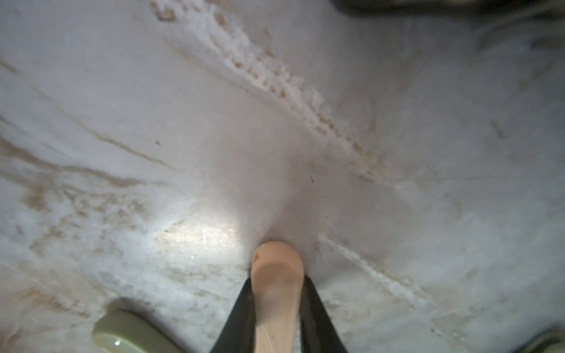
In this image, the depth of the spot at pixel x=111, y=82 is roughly 2.5 inches.
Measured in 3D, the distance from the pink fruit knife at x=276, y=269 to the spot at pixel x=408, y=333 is 3.5 inches.
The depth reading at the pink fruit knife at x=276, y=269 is 3.2 inches.
